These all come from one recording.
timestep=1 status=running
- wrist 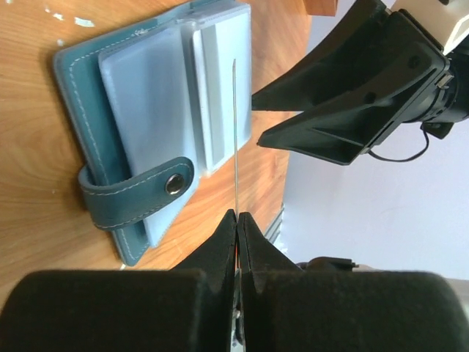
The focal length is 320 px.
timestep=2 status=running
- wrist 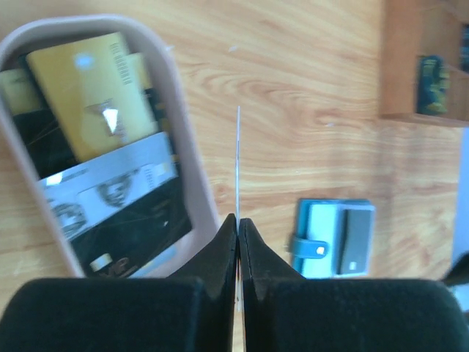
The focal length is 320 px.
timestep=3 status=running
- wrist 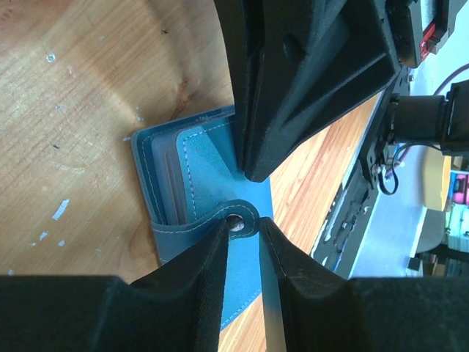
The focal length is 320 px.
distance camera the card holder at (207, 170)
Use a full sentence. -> The range from the camera to the card holder at (207, 170) is 139 millimetres.
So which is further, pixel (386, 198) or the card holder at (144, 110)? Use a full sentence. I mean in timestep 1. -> Between pixel (386, 198) and the card holder at (144, 110), the more distant from the lens is pixel (386, 198).
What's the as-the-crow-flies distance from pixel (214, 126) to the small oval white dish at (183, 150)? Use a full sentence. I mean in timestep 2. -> The distance from pixel (214, 126) to the small oval white dish at (183, 150) is 41 millimetres.
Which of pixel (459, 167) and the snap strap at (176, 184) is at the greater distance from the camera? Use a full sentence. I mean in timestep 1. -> As for pixel (459, 167) and the snap strap at (176, 184), the farther away is pixel (459, 167).
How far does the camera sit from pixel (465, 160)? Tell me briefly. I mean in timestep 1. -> The distance from the camera to pixel (465, 160) is 636 millimetres.
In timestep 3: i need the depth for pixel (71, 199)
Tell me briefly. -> The range from the camera to pixel (71, 199) is 122 millimetres.
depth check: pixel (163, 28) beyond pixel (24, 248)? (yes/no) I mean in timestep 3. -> yes
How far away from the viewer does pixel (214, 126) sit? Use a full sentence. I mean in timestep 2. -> Seen from the camera, pixel (214, 126) lies at a depth of 283 millimetres.
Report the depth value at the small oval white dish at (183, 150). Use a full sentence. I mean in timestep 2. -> From where the picture was taken, the small oval white dish at (183, 150) is about 259 millimetres away.
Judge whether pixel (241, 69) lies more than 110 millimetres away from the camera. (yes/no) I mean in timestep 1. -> yes
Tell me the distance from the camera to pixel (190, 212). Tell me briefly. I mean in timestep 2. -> The camera is separated from pixel (190, 212) by 273 millimetres.
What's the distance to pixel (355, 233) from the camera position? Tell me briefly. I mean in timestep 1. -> The camera is separated from pixel (355, 233) by 727 millimetres.
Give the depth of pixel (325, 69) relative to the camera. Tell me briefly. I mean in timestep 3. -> The depth of pixel (325, 69) is 122 millimetres.
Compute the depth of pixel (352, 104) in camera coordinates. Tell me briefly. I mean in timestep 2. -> Looking through the camera, pixel (352, 104) is about 417 millimetres away.
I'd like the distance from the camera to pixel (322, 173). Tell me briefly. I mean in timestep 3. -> The camera is separated from pixel (322, 173) by 297 millimetres.
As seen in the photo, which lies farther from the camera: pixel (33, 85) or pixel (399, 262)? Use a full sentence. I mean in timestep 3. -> Of pixel (33, 85) and pixel (399, 262), the more remote from the camera is pixel (399, 262).
